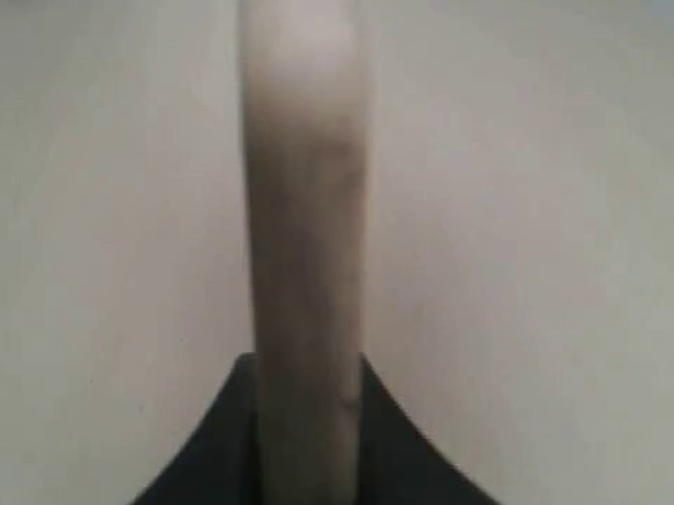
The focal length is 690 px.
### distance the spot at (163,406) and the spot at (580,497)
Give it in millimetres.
156 mm

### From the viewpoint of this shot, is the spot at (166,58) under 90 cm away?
yes

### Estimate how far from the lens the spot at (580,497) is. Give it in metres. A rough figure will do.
0.25 m

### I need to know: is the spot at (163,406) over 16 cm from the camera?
yes

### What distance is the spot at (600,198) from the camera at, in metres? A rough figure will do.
0.40 m

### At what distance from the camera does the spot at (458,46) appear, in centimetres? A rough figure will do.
56 cm

